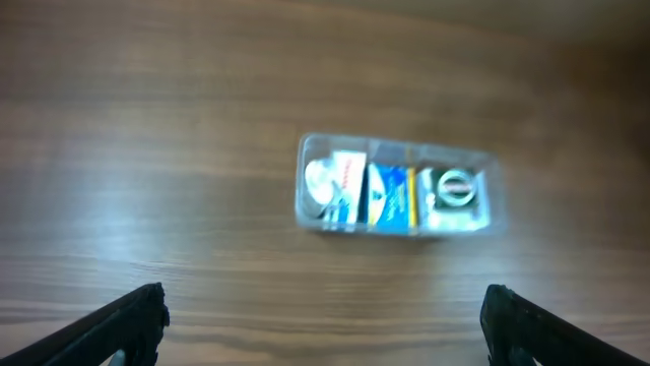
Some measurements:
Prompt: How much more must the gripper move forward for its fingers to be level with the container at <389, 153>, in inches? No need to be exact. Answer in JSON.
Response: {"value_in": 16}

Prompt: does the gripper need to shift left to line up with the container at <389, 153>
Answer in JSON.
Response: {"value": false}

